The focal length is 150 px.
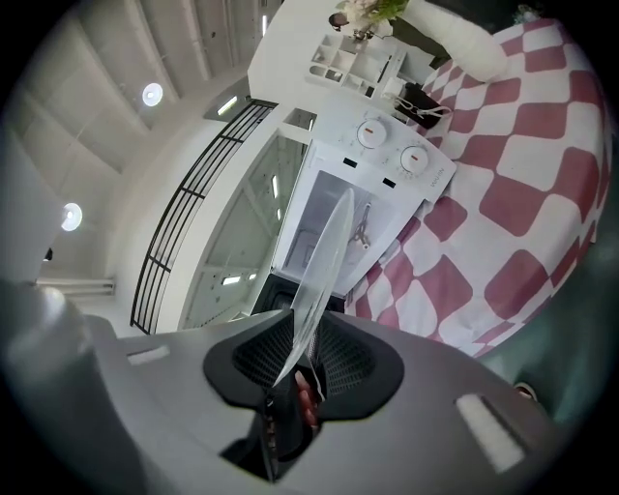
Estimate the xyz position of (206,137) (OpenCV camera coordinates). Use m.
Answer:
(-1.652, -1.718, 1.776)

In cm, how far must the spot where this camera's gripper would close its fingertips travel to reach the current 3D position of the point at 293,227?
21.2

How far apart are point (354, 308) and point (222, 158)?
250.6 cm

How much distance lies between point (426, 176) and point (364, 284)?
27.9cm

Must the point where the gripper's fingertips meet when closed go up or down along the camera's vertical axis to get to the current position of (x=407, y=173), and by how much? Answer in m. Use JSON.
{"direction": "up", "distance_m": 0.161}

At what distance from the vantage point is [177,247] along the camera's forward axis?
5.515ft

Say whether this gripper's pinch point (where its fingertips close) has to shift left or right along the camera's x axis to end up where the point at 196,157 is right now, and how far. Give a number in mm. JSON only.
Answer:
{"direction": "left", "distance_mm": 1717}

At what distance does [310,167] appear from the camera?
22.8 cm

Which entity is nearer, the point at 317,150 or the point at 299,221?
the point at 317,150

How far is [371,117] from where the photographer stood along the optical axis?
15.5 centimetres

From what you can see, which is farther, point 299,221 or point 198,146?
point 198,146

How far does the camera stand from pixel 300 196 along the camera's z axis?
0.259 m

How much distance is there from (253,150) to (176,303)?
235.5cm

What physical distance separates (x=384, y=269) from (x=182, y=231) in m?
2.422

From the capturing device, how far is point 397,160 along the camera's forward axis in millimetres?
181

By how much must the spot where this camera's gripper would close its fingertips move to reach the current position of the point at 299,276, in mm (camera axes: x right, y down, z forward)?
(-20, 37, 302)

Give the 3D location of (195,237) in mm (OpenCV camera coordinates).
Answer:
(-1447, -88, 1614)

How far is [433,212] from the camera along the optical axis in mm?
222

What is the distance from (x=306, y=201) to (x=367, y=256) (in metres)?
0.189

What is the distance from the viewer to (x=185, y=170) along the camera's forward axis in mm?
1700

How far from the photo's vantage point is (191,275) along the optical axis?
5.167 ft

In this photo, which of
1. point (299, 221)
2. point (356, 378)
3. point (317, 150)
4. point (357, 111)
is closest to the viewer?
point (356, 378)

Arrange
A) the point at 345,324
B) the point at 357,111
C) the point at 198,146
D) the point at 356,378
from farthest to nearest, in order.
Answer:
1. the point at 198,146
2. the point at 357,111
3. the point at 345,324
4. the point at 356,378

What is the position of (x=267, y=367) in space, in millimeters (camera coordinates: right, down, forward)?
(-25, 76, 73)

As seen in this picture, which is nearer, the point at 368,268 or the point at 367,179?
the point at 367,179

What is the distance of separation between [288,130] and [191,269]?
2.445 m

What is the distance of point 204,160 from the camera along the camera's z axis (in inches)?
70.08
